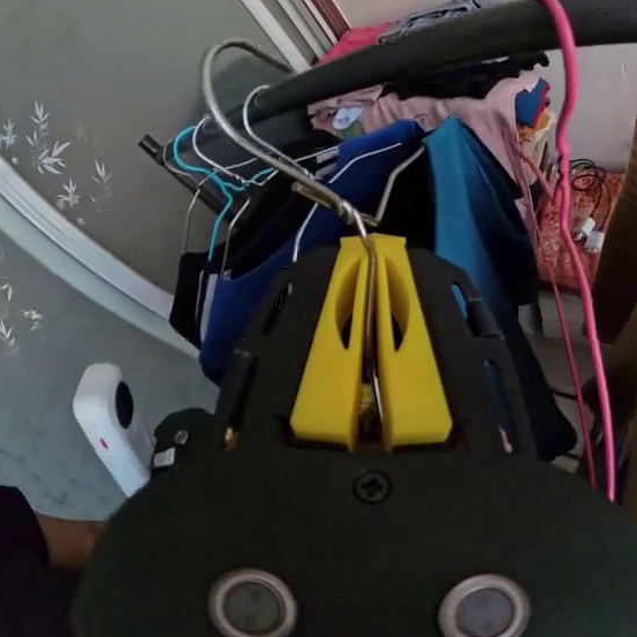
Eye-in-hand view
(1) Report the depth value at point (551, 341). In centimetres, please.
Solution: About 103.4 centimetres from the camera.
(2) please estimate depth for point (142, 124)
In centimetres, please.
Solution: Approximately 57.3 centimetres.
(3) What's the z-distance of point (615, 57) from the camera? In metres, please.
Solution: Point (615, 57) sits about 0.368 metres away.
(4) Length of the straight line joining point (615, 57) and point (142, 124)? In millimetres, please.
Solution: The distance is about 1153 millimetres.
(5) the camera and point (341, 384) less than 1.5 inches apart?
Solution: nope
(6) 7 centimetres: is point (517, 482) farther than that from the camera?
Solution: nope
